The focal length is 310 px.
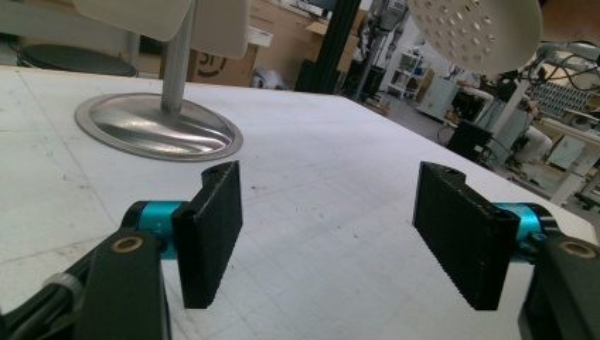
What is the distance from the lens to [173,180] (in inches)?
8.86

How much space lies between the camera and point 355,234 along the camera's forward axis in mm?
241

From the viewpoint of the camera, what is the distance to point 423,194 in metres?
0.105

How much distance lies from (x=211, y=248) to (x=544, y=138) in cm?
389.1

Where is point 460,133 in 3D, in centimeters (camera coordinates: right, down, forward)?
(148.1, -33.1, 282.6)

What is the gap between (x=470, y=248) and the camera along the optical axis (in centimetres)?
7.7

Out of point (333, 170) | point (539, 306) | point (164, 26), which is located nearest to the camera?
point (539, 306)

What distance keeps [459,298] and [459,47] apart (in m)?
0.183

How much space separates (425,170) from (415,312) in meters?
0.126

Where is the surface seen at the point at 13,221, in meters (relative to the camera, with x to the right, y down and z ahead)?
(-0.143, 0.026, 0.152)

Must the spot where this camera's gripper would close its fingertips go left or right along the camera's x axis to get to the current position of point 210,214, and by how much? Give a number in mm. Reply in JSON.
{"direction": "left", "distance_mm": 32}

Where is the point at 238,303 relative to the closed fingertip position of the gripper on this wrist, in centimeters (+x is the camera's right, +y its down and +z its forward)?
(-4.1, 6.0, 4.0)

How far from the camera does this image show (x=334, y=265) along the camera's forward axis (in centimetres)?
20.1

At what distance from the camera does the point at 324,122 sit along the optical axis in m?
0.490

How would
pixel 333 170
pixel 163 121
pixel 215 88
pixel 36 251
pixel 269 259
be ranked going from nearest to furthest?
pixel 36 251 → pixel 269 259 → pixel 163 121 → pixel 333 170 → pixel 215 88

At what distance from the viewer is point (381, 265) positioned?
21.7 centimetres

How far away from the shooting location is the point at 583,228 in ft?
1.470

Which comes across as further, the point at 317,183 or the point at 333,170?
the point at 333,170

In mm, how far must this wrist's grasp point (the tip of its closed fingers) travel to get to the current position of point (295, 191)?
157

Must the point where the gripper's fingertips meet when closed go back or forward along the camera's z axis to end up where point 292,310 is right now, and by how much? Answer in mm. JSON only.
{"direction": "forward", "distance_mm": 46}

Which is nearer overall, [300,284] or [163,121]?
[300,284]

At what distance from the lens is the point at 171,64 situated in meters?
0.277

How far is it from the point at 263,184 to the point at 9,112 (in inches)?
7.97

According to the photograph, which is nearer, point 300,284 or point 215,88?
point 300,284

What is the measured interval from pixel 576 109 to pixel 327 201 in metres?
3.547

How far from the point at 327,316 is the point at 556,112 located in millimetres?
3608

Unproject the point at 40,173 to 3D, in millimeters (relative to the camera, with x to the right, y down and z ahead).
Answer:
(-160, 2, 188)
